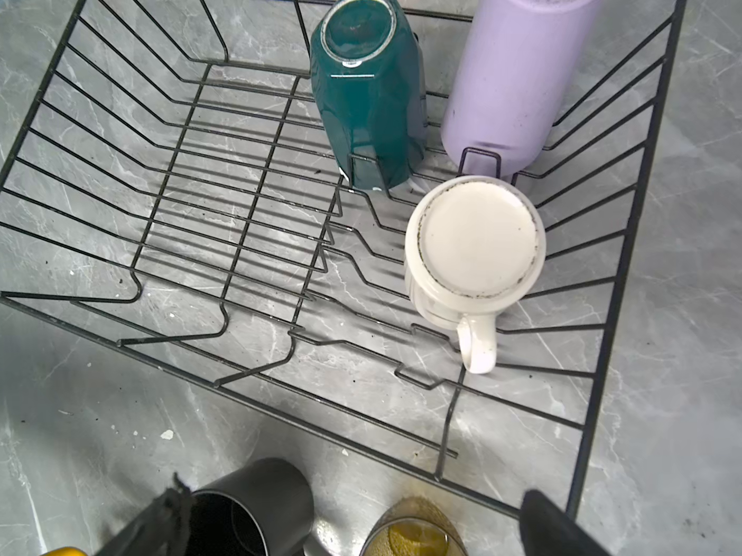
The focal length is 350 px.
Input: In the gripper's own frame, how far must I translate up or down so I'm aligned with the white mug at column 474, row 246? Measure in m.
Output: The gripper's vertical error to the white mug at column 474, row 246, expressed in its own frame, is 0.022 metres up.
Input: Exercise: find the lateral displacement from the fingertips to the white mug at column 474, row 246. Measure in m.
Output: Best guess: 0.077 metres to the right.
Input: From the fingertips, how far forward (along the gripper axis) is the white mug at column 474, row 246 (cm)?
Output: 14.1 centimetres forward.
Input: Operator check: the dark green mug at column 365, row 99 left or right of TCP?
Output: right
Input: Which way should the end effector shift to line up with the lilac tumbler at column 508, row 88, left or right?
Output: Right, that's it.
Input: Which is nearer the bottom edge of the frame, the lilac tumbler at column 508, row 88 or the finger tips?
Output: The finger tips are nearer the bottom of the frame than the lilac tumbler at column 508, row 88.
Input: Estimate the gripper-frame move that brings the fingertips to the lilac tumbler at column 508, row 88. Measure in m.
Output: It's 0.102 metres to the right, 0.101 metres up and 0.192 metres forward.
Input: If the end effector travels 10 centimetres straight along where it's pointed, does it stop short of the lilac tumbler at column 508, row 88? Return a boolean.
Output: true
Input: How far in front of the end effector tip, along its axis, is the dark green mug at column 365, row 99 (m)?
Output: The dark green mug at column 365, row 99: 0.193 metres.
